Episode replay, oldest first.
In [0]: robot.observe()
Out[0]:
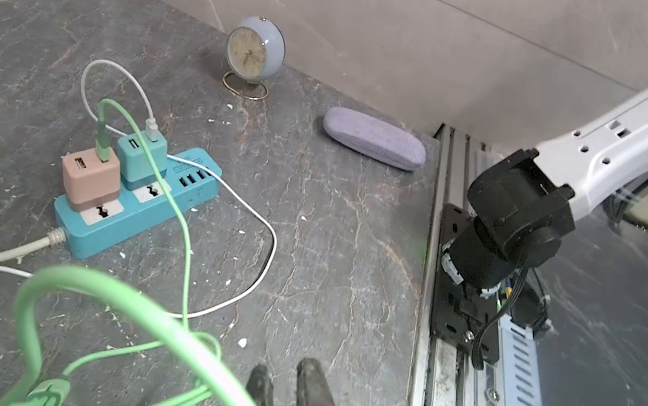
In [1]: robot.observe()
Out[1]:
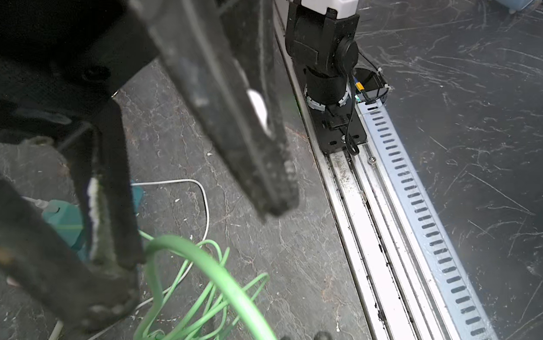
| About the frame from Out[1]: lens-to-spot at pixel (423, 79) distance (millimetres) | 465 |
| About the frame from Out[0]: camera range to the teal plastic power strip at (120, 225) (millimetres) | 333 |
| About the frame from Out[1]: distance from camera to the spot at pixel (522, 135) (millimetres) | 389 |
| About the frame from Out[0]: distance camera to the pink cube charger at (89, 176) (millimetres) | 296 |
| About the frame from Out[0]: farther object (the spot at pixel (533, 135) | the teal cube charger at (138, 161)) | spot at pixel (533, 135) |
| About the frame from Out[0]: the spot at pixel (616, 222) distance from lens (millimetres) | 680 |
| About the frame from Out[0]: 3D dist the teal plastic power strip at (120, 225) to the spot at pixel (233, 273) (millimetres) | 114 |
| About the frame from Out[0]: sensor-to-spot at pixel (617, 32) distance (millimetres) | 569 |
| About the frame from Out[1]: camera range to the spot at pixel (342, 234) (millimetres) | 364 |
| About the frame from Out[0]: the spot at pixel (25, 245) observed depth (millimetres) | 313 |
